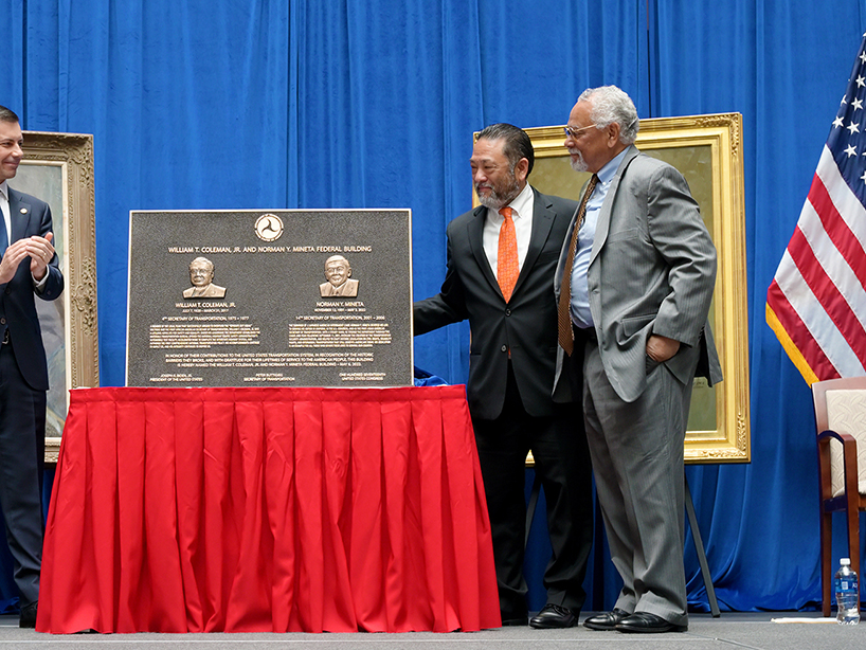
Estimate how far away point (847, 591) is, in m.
3.972
